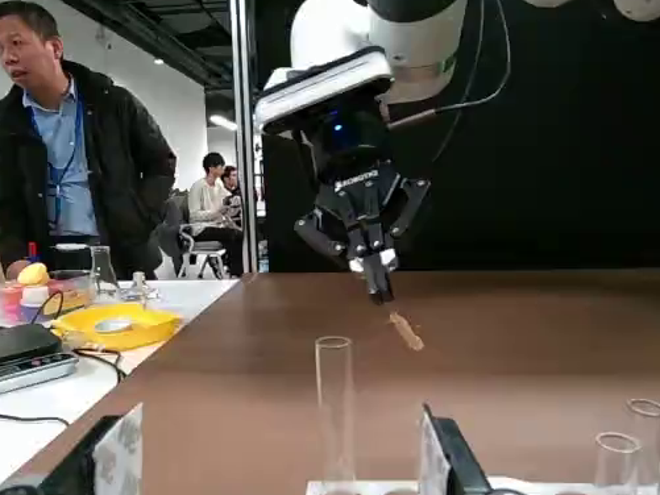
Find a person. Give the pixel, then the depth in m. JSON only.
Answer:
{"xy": [70, 173], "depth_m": 1.343}

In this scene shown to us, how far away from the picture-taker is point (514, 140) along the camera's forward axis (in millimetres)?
1359

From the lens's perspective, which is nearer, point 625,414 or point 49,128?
point 625,414

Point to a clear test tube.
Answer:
(335, 419)

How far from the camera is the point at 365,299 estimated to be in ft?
3.640

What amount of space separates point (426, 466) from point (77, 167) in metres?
1.423

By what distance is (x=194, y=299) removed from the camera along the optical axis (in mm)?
1162

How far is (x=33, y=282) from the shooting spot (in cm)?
100.4

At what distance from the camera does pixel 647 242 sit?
137.1 centimetres

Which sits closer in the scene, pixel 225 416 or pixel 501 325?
pixel 225 416

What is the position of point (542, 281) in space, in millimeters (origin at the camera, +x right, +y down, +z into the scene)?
(509, 81, 1245)

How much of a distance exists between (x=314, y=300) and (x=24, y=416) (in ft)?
2.063

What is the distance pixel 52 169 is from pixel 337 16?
1.105 metres

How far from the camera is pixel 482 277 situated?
1305mm

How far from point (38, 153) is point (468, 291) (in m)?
1.147

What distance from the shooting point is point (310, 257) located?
145.7 cm

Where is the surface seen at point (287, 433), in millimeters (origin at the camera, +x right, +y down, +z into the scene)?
(-43, 192, 520)

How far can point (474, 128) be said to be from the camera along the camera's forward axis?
136.6cm

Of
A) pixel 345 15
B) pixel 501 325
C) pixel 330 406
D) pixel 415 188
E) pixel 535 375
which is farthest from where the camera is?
pixel 501 325
